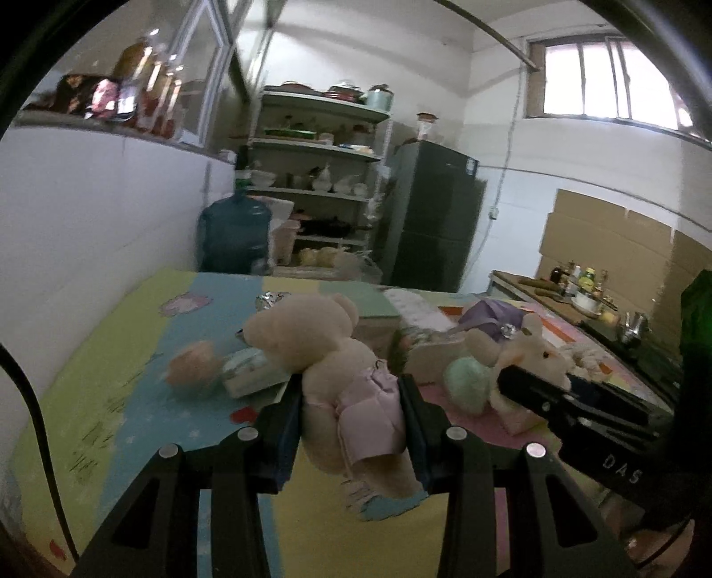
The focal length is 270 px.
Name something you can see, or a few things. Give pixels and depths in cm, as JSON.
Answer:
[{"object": "mat", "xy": [134, 356], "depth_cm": 22.1}, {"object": "mint pouch", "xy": [467, 383], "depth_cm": 23.8}, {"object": "peach plush", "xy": [196, 365], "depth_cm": 19.0}, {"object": "pink dress", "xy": [371, 415], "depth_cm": 9.3}]

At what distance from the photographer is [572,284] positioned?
3.728 feet

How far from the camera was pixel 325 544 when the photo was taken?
0.385 ft

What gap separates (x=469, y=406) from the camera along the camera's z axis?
0.771 feet

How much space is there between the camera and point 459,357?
0.870 feet

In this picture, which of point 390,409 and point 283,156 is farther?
point 283,156

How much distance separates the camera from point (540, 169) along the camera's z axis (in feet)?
4.652

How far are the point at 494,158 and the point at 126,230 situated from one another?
8.083 feet

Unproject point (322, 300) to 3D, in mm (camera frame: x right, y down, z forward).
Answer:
(-14, -5, 125)

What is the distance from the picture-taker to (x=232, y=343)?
0.285 m

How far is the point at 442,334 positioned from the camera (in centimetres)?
26.4

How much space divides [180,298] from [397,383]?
373mm

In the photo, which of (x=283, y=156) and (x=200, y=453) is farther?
(x=283, y=156)

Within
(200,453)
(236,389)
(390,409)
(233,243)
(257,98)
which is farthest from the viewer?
(257,98)

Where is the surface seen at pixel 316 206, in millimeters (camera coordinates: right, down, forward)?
(-305, -847, 2085)

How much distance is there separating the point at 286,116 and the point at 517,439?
2.381 meters

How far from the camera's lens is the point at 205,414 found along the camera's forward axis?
0.189 m

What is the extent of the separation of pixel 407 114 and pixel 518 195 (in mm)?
1242
